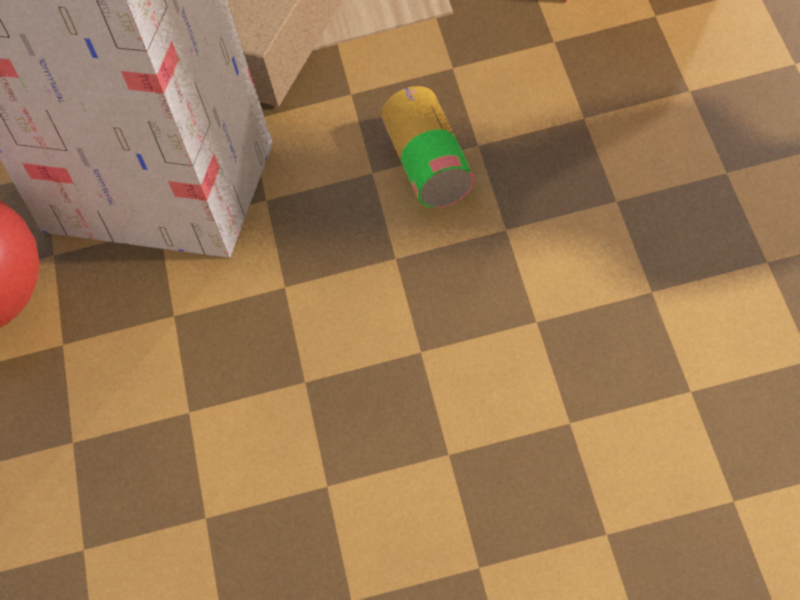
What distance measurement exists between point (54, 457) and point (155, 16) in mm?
186

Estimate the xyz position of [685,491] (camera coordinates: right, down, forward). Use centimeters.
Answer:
(10.7, 7.2, 54.7)

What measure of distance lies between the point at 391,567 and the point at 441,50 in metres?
0.26

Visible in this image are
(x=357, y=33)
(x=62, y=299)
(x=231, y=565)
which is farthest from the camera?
(x=357, y=33)

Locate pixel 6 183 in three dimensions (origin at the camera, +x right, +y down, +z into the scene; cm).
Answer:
(-18.3, -5.4, 67.8)

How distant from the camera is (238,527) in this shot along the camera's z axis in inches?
22.21

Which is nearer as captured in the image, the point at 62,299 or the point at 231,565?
the point at 231,565

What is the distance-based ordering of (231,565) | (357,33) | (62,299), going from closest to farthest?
1. (231,565)
2. (62,299)
3. (357,33)

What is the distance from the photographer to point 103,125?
574mm

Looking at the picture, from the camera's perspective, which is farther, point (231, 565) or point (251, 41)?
point (251, 41)

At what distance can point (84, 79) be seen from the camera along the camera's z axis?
0.55 metres

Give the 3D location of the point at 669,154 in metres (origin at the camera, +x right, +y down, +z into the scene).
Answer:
(0.117, -0.063, 0.636)

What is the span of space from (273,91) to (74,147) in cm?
11.2

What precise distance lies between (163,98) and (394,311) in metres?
0.13

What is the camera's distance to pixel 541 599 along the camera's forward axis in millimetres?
532

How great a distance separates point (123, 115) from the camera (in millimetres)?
565

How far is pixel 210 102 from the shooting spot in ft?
1.94

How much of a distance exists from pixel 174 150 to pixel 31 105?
0.193 feet

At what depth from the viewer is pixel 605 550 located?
539 millimetres

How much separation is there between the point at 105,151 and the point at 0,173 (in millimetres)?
114

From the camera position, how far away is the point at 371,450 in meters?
0.57

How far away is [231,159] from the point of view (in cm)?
62.2
